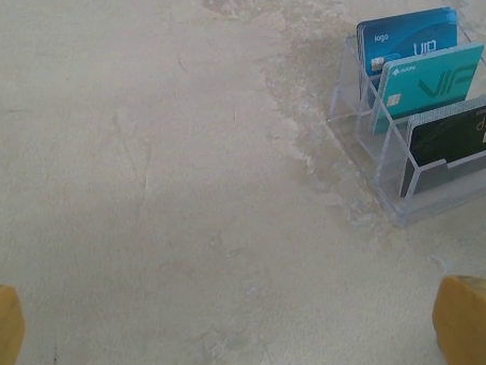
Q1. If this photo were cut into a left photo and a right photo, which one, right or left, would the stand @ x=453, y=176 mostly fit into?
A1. right

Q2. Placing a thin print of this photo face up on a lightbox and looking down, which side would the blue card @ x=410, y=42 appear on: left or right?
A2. right

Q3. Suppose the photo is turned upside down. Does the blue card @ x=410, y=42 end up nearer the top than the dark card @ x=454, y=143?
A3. no

